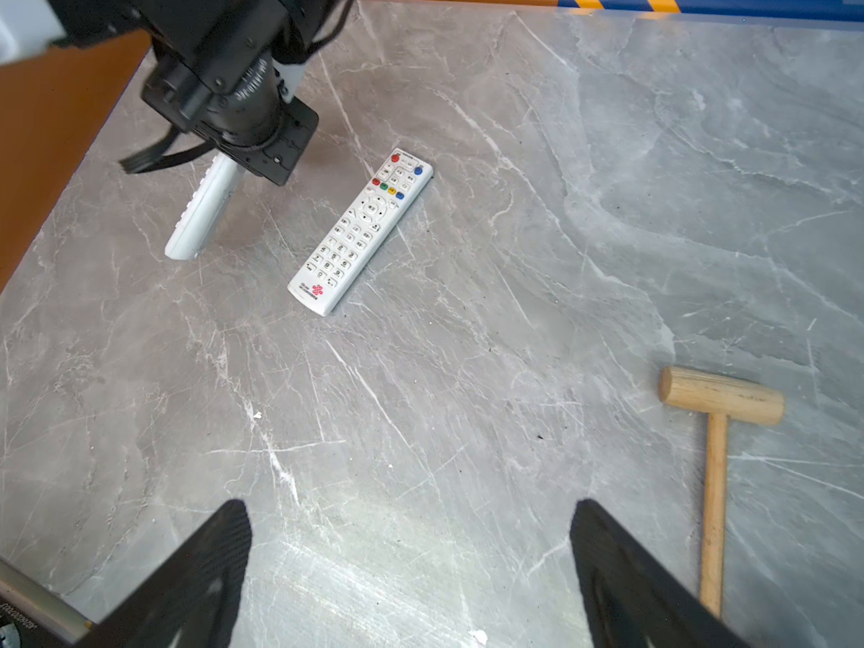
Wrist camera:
- Check whether the width of the white remote control seen at (319, 284) is under 9 centimeters. Write 1 for yes and 0 for no.
- 1
- From end to end, how long is the white remote control seen at (319, 284)? Use centimeters. Reply in plain English.
- At full length, the white remote control seen at (319, 284) measures close to 18.1 centimeters.
- How far away from the viewer does the white remote control seen at (319, 284) sit? Use centimeters. Reply in plain English.
- In camera coordinates, the white remote control seen at (319, 284) has a depth of 35.6 centimeters.
